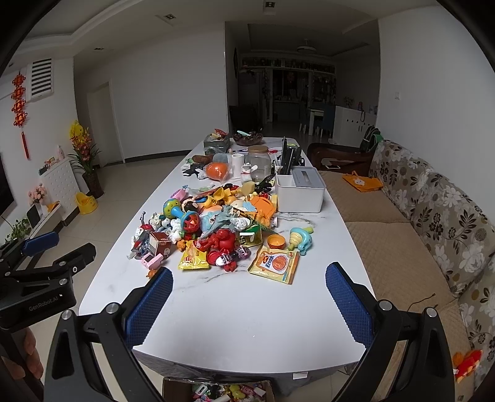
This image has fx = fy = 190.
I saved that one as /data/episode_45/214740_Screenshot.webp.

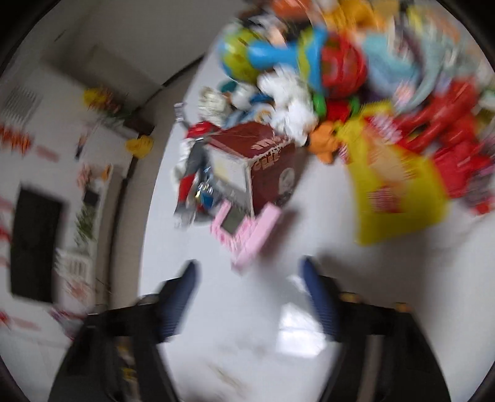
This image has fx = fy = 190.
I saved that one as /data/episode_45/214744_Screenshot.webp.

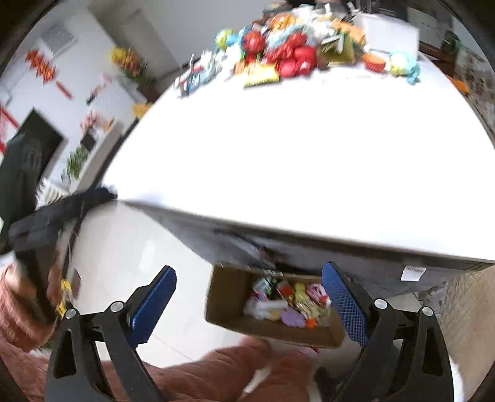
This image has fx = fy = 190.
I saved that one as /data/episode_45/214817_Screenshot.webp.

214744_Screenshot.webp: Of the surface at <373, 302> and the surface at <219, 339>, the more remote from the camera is the surface at <219, 339>.
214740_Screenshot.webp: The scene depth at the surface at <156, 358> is 28 cm.
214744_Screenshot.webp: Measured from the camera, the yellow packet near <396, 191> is 10 cm away.
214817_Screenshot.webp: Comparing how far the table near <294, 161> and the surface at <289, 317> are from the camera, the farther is the surface at <289, 317>.
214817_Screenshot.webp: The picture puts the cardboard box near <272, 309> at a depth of 70 cm.
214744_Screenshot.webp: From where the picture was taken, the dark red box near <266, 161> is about 12 cm away.
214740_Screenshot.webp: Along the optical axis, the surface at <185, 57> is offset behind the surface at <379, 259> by 137 cm.
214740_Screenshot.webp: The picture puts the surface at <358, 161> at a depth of 175 cm.
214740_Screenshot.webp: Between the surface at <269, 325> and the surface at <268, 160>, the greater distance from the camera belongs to the surface at <268, 160>.
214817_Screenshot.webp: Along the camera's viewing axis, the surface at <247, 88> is 29 cm out.
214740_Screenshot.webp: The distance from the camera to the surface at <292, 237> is 51 cm.
